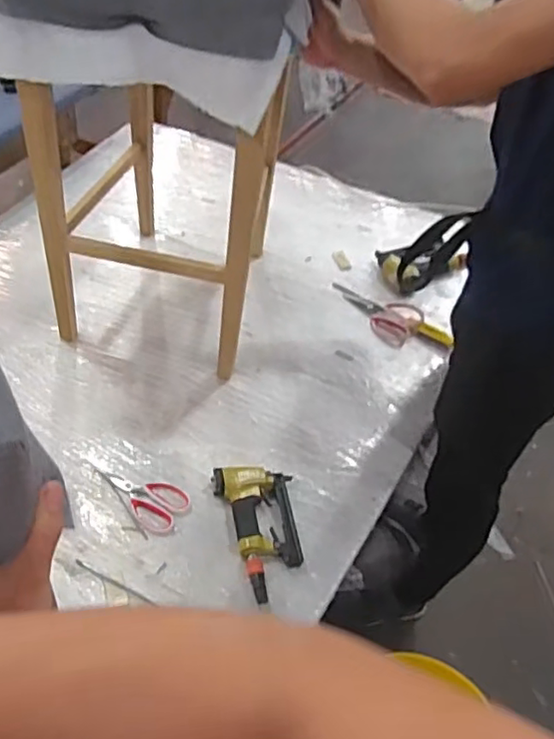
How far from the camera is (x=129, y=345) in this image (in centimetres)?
130.6

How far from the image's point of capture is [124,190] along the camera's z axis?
1823 millimetres

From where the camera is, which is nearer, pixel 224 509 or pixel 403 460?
pixel 224 509

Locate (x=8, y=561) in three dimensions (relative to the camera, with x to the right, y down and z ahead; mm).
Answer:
(-167, 120, 334)

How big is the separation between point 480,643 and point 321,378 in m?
0.84

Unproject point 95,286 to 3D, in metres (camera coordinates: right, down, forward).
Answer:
(-0.440, -0.179, 1.437)

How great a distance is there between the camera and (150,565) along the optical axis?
944 mm

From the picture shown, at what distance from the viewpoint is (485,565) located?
5.617ft

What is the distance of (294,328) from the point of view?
1.41 metres

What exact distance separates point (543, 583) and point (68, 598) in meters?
1.34

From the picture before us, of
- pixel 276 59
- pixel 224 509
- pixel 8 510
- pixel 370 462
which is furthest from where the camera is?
pixel 370 462

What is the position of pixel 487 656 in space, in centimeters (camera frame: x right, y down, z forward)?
(51.7, 74.3, 154.8)

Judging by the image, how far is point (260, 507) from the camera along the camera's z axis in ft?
3.44

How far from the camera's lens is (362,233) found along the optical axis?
5.404ft

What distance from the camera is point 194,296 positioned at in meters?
1.44

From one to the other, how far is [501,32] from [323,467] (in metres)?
0.65

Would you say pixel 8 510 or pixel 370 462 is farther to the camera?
pixel 370 462

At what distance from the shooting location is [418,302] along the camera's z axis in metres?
1.50

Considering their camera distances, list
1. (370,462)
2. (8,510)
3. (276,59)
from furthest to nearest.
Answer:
(370,462), (276,59), (8,510)

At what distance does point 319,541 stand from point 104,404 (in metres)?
0.49

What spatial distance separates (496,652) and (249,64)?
4.676ft

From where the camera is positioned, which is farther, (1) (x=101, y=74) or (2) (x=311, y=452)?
(2) (x=311, y=452)

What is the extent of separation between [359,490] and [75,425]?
54.9 cm
